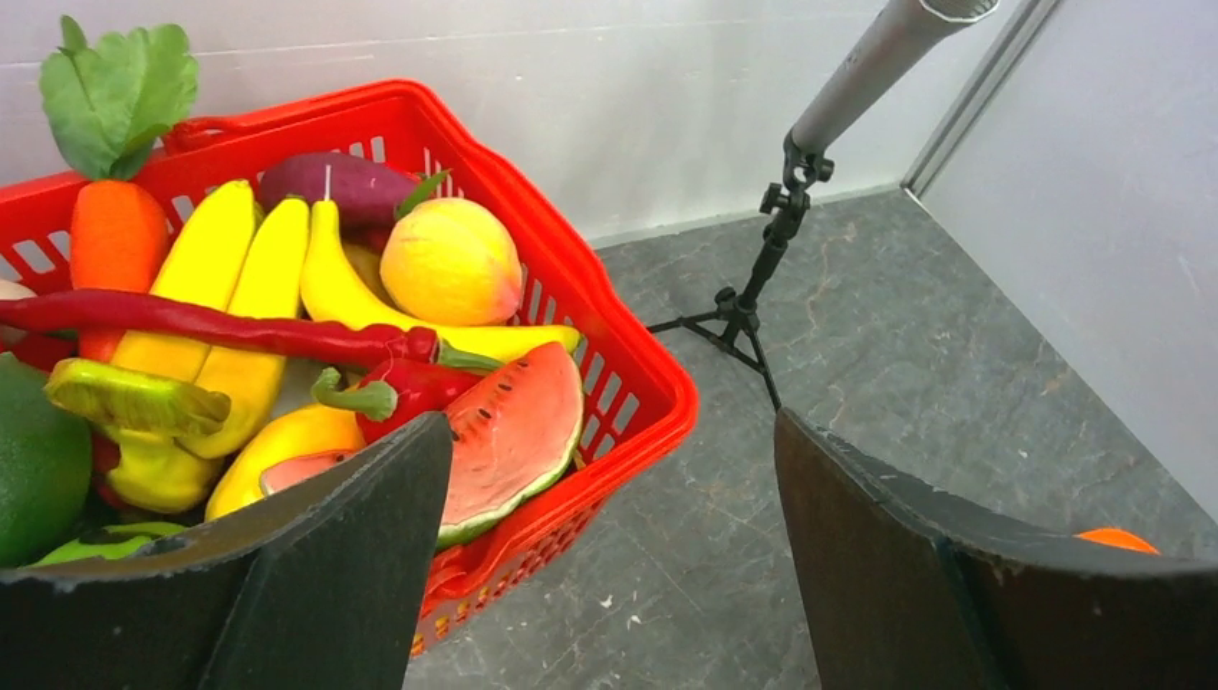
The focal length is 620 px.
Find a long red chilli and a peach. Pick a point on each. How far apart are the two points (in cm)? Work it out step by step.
Long red chilli: at (216, 324), depth ≈ 29.6 cm
Peach: at (450, 262), depth ≈ 33.9 cm
Gap in the image plane ≈ 10.7 cm
Depth gap = 33.9 - 29.6 = 4.3 cm
Straight-line distance = sqrt(gap in the image plane^2 + depth gap^2) = sqrt(10.7^2 + 4.3^2) = 11.5 cm
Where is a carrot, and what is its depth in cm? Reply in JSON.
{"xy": [115, 237], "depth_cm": 32.0}
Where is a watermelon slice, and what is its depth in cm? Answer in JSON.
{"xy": [510, 431], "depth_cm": 28.2}
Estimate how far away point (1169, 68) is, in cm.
59.5
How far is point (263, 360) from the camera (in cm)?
31.2
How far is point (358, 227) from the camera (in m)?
0.379
